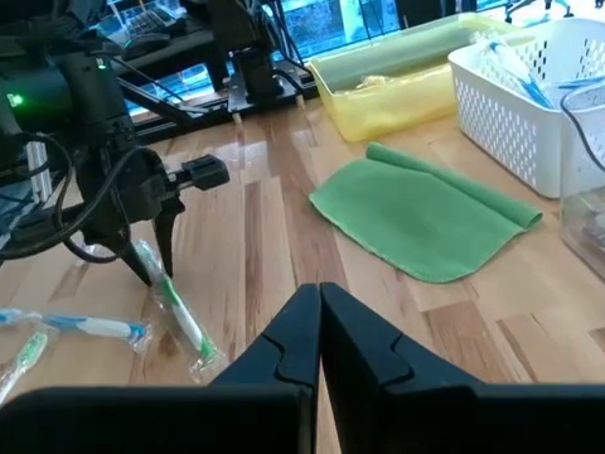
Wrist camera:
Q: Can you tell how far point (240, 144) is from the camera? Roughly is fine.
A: around 60 cm
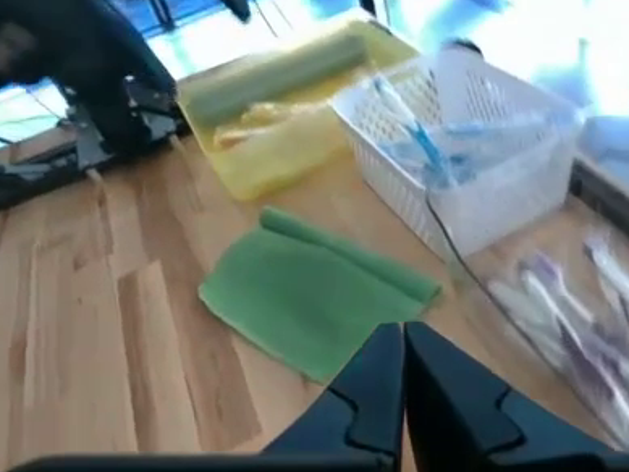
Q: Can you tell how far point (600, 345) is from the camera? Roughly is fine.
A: around 31 cm
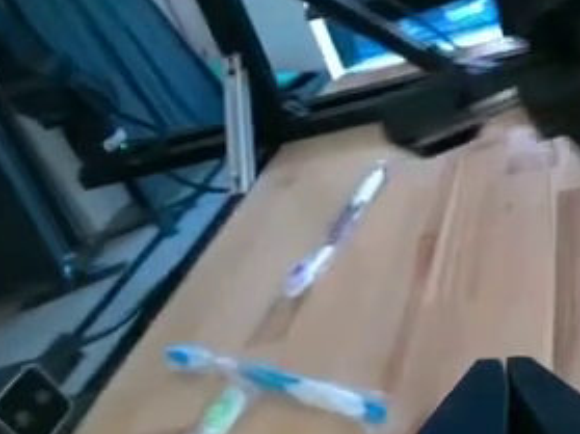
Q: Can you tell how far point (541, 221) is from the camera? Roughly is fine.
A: around 45 cm
